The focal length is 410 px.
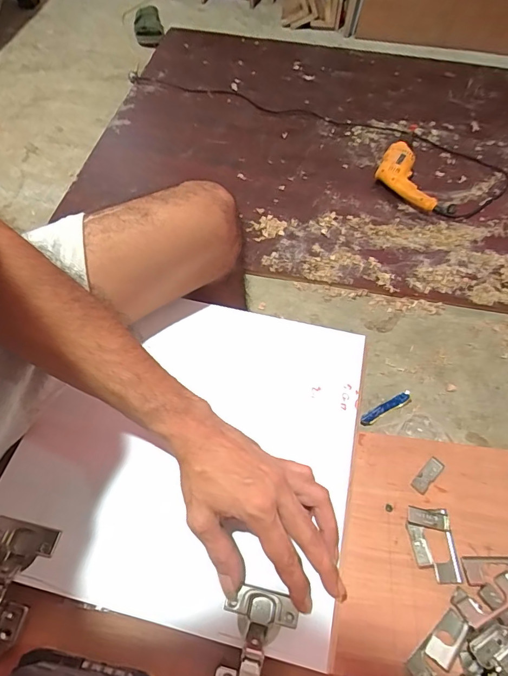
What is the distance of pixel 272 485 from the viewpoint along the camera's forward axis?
1.108ft

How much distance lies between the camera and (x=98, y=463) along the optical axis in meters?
0.405

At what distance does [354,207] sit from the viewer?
114.3 cm

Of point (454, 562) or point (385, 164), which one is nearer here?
point (454, 562)

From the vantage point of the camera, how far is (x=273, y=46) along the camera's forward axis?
1.555 m

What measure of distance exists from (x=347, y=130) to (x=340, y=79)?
0.323m

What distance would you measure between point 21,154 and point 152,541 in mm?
1363

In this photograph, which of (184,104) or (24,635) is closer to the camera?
(24,635)

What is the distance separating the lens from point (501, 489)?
16.29 inches

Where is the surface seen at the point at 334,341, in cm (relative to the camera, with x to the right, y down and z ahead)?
(9.5, 0.4, 47.8)

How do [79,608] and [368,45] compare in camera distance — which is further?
[368,45]

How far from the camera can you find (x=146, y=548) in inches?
14.74

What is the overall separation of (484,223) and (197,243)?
3.216 ft

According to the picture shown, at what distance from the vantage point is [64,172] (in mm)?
1244

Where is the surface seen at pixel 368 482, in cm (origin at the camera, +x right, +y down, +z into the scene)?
(11.7, 14.9, 41.8)

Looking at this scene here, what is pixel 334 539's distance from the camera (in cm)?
35.6

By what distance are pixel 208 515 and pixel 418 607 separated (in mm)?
208

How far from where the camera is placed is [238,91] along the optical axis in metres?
1.442

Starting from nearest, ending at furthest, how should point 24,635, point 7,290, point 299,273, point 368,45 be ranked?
1. point 7,290
2. point 24,635
3. point 299,273
4. point 368,45

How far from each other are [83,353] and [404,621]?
0.361 meters

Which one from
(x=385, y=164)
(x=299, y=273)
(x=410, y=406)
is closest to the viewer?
(x=410, y=406)

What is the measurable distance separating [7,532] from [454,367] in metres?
0.860

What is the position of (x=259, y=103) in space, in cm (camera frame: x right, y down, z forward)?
(1.8, -82.5, 142.1)
